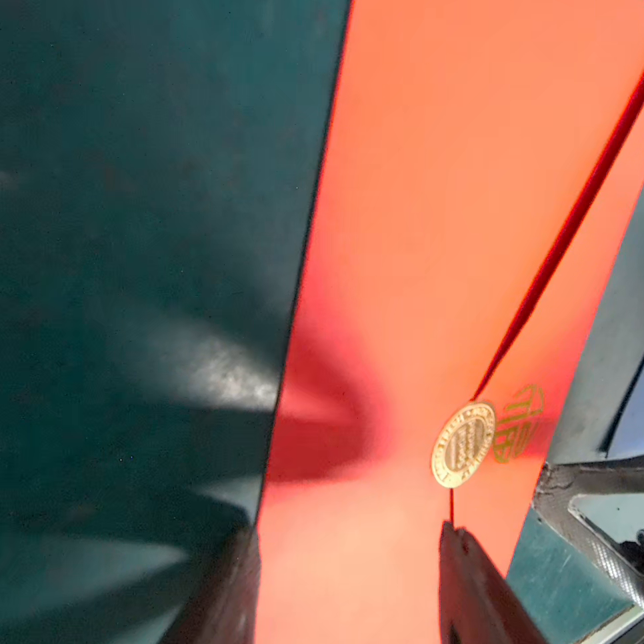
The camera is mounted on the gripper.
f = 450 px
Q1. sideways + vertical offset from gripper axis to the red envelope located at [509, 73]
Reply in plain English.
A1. Correction is 3.3 centimetres to the right and 8.5 centimetres up.

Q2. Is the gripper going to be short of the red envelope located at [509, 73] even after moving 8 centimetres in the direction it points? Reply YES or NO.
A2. NO

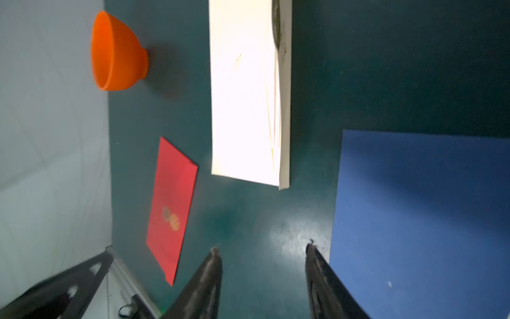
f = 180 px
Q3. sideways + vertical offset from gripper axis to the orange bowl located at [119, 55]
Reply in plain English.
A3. Correction is 21.0 centimetres to the left and 9.4 centimetres up.

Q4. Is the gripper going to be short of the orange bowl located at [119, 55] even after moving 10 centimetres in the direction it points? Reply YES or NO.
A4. YES

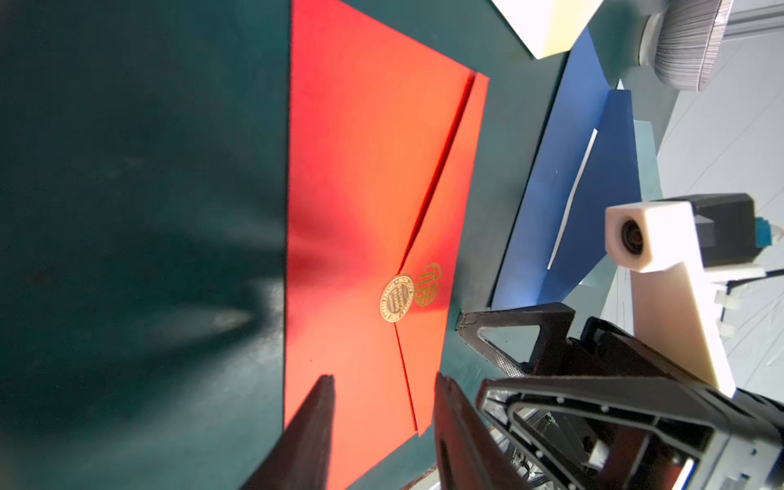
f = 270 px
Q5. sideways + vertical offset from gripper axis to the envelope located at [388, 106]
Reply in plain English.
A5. Correction is 0.0 centimetres to the right and 8.2 centimetres up.

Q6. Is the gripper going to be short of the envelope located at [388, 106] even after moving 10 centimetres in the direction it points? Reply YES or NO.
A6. NO

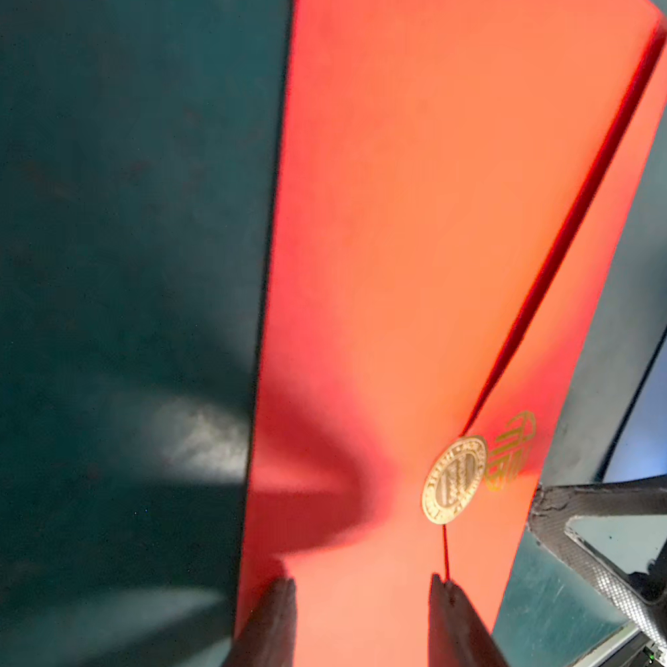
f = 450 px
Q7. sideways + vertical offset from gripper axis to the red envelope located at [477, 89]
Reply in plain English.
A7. Correction is 2.0 centimetres to the right and 9.2 centimetres up.

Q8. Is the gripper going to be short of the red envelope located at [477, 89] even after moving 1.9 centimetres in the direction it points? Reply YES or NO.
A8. YES

